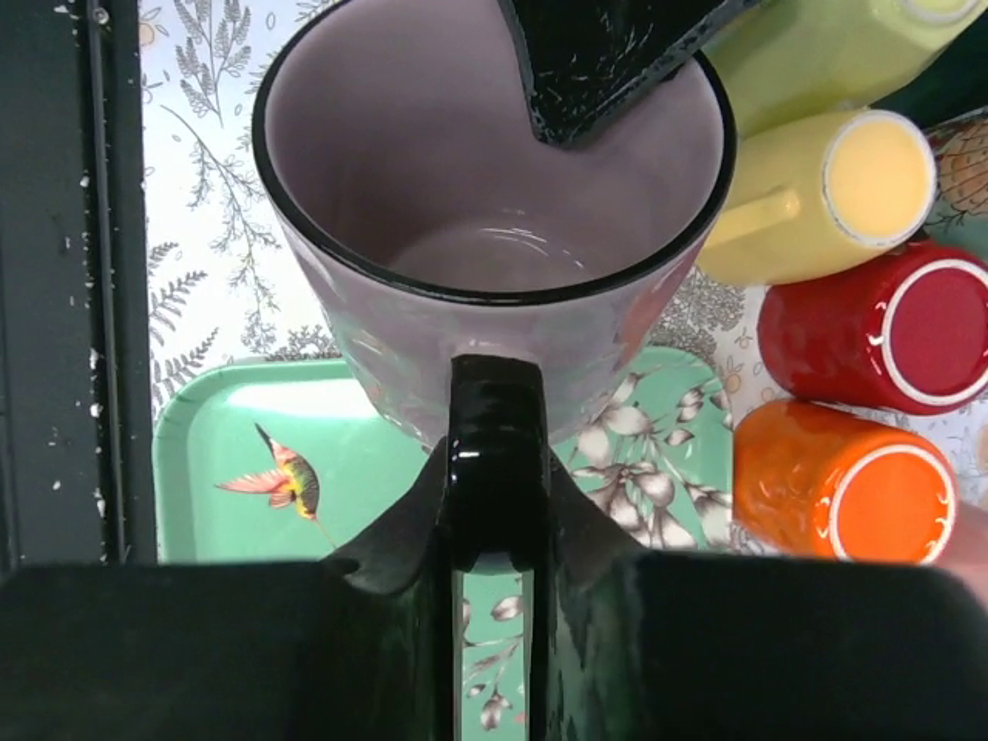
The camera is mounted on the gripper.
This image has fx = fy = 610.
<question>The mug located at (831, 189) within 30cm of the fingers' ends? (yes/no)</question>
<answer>Yes</answer>
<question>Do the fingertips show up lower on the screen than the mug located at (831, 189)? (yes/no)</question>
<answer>Yes.</answer>
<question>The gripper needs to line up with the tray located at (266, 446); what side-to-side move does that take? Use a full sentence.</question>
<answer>The TCP must translate sideways to align with the tray, by 12.1cm left.</answer>
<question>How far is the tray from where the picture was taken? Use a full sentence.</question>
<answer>Looking through the camera, the tray is about 31.8cm away.</answer>
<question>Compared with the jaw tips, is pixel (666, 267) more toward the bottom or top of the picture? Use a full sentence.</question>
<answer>Pixel (666, 267) is closer to the top edge than the jaw tips.</answer>
